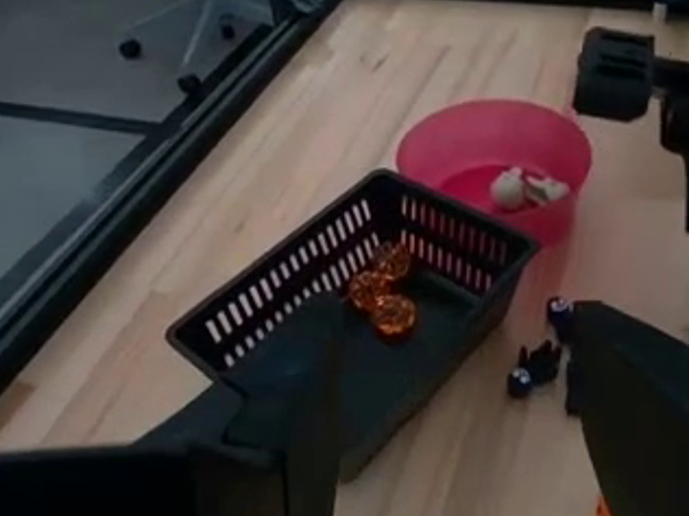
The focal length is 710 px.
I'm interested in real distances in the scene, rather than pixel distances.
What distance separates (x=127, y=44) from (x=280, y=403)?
263.9 centimetres

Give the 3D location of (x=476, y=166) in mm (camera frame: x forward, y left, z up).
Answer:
(467, -89, 62)

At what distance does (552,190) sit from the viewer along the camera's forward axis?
16.42 inches

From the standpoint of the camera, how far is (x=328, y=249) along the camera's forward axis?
1.300ft

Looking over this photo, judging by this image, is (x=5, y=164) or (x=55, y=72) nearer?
(x=5, y=164)

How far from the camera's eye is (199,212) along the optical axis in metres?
0.485

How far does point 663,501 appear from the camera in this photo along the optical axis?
0.078 meters

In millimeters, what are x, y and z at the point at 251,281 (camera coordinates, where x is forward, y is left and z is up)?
(365, 45, -12)

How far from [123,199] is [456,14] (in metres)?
0.353

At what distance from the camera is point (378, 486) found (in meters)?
0.323

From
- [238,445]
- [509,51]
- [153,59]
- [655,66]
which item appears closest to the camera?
[238,445]

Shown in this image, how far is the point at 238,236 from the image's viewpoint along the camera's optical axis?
0.463m

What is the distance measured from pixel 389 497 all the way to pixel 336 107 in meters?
0.327

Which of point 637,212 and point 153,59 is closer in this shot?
point 637,212

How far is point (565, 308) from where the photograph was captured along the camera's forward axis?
0.363 m

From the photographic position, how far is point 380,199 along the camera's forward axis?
40.9 cm

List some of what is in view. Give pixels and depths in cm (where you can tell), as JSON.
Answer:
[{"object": "pink bowl", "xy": [491, 164], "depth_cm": 46.5}, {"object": "black mesh basket", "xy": [352, 308]}]

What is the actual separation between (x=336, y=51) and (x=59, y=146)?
171.1 centimetres
